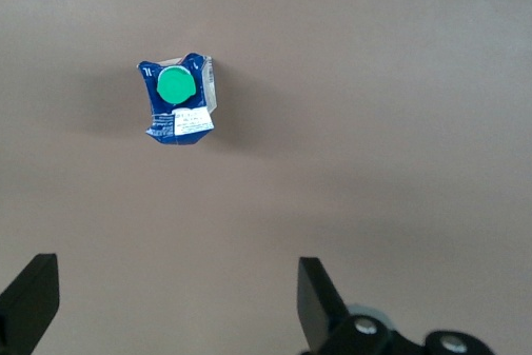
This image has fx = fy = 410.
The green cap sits 21.0 cm from the gripper's fingertips.
